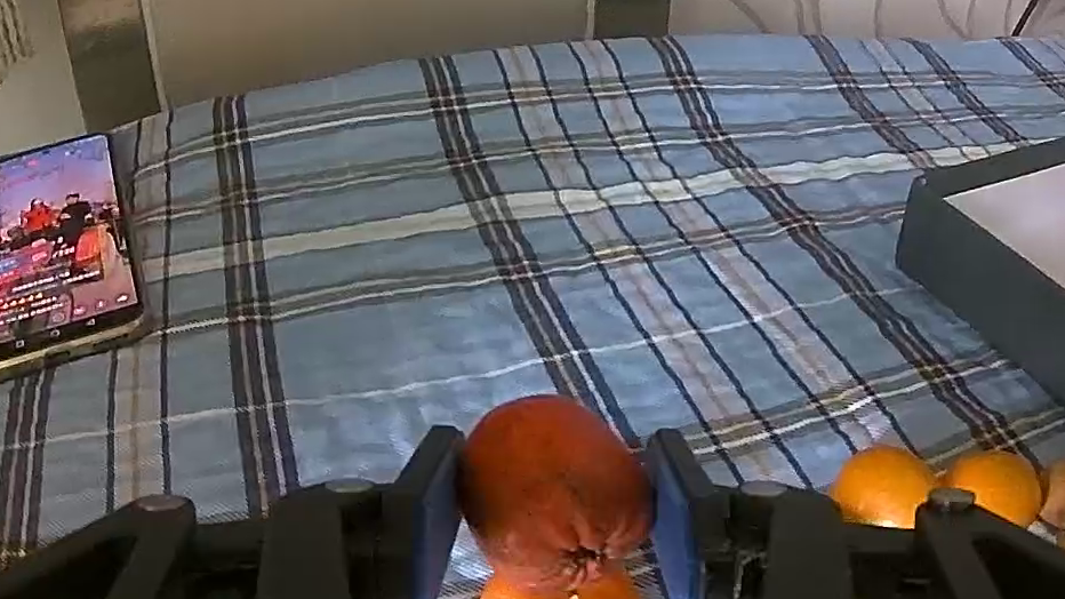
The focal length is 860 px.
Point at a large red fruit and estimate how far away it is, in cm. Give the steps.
Location: (555, 500)
Endpoints: (490, 413), (605, 566)
Span in pixels = √((605 − 490)² + (566 − 413)²) = 191 px
Real span ≈ 3.2 cm
Distance from the camera = focal length × real span / span in pixels = 860 × 3.2 / 191 = 14.4 cm
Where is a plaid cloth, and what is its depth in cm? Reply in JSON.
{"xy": [650, 231], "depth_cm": 36.1}
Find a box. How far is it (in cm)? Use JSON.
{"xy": [1057, 247], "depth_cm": 35.6}
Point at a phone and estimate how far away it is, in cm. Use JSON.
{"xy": [54, 278], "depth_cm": 30.6}
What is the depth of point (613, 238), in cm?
35.5
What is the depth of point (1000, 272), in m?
0.29
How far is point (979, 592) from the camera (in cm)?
7.3
